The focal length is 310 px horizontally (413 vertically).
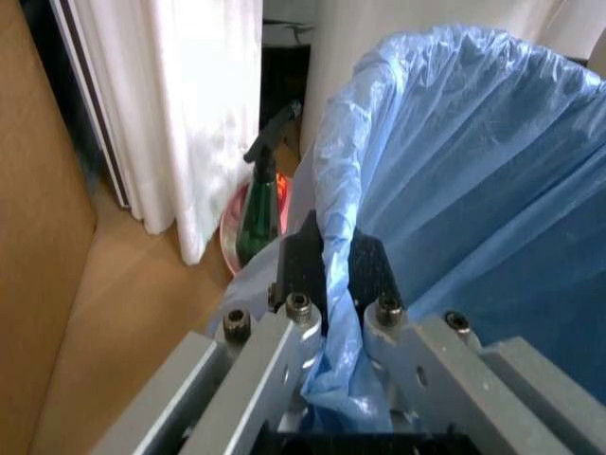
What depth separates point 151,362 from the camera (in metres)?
0.457

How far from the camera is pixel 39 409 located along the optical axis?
0.391m

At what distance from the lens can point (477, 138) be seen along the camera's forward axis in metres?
0.176

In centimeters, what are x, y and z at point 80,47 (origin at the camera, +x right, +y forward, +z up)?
(-27.4, 37.5, 16.8)

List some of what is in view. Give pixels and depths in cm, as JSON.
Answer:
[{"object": "green spray bottle", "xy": [260, 203], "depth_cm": 45.9}]

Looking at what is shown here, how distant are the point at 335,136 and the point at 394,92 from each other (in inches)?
1.54

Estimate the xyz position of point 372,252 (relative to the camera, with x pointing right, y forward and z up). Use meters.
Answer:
(0.027, 0.116, -0.007)

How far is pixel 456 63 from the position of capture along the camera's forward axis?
15.6 cm

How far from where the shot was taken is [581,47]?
101.5 cm

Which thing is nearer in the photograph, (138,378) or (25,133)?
(25,133)

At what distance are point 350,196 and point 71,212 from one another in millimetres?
495

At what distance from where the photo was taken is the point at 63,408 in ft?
1.349

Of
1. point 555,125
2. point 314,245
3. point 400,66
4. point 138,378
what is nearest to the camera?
point 314,245

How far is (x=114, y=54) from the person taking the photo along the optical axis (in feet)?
1.195

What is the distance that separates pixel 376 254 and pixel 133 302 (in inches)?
19.19

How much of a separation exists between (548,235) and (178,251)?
1.698 feet

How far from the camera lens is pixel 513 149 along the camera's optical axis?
0.579 feet

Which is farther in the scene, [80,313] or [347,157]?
[80,313]
